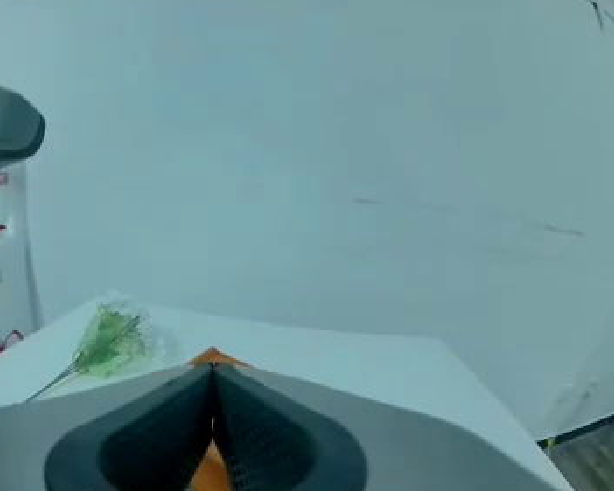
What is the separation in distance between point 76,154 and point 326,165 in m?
0.820

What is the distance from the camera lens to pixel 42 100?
1.828 ft

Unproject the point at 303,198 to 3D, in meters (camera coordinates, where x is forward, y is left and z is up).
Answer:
(0.742, 0.007, 0.130)

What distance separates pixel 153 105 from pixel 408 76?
766 millimetres

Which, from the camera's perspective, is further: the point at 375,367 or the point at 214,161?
the point at 214,161

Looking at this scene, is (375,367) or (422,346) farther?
(422,346)

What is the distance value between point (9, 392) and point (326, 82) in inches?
37.82

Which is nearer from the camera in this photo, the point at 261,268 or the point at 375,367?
the point at 375,367

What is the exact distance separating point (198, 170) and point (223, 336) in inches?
18.36

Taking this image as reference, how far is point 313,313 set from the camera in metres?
0.799

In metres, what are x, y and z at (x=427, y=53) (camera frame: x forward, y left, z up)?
(0.711, -0.403, 0.555)

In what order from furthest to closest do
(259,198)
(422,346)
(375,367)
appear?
1. (259,198)
2. (422,346)
3. (375,367)

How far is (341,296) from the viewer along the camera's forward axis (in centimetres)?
79.8

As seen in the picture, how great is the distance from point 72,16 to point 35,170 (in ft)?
2.086

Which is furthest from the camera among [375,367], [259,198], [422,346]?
[259,198]

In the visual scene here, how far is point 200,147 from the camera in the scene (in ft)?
2.236

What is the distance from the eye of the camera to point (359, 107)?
718 millimetres

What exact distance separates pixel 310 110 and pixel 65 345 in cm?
80.4

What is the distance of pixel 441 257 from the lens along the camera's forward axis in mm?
810

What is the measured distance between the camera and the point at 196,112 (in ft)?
2.174

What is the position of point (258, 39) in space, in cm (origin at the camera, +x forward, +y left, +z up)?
(64.9, 10.1, 60.4)

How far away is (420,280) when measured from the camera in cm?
81.4

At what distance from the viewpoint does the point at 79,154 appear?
0.624 metres
